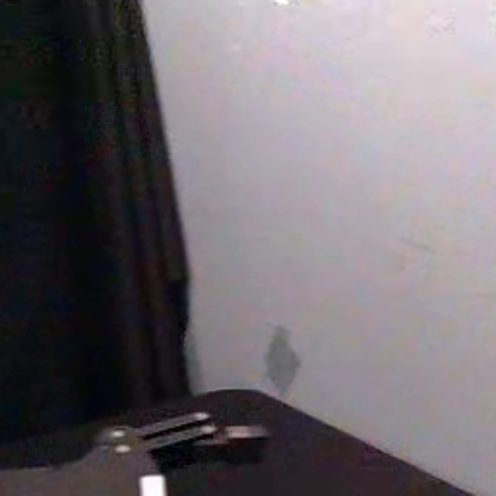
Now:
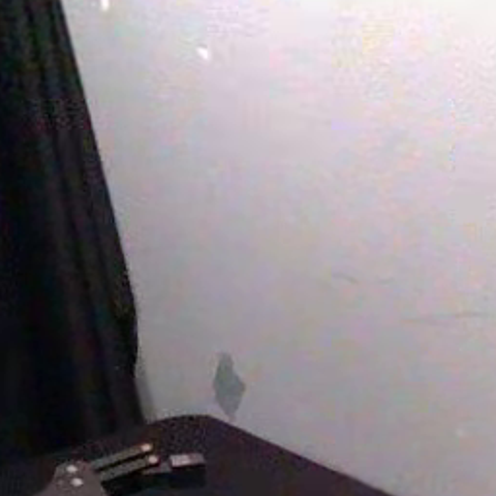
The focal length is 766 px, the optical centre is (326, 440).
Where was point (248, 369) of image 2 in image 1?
[305, 344]
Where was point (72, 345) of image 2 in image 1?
[122, 313]
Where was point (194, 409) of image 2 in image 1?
[244, 384]
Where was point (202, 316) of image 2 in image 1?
[259, 287]
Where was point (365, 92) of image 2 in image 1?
[457, 40]
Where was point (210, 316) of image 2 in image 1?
[267, 288]
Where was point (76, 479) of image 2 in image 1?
[122, 446]
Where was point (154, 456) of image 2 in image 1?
[209, 425]
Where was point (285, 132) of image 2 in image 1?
[363, 88]
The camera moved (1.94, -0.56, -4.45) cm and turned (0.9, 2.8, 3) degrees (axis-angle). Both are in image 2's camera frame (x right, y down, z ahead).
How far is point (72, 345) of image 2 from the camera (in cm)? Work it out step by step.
Match in image 1: (122, 313)
Lens distortion: small
With the camera's turn undone = (122, 313) rotated by (-0.9, -2.8, -3) degrees = (76, 336)
Shift in y = 336 − 345 = -9 px, too small to triangulate
Depth by eye ≈ 93.2 cm
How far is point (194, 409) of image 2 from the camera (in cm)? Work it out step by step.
Match in image 1: (244, 384)
Lens distortion: small
With the camera's turn undone = (244, 384) rotated by (-0.9, -2.8, -3) degrees = (203, 401)
Shift in x = 203 − 194 = 9 px, too small to triangulate
Depth by eye ≈ 90.8 cm
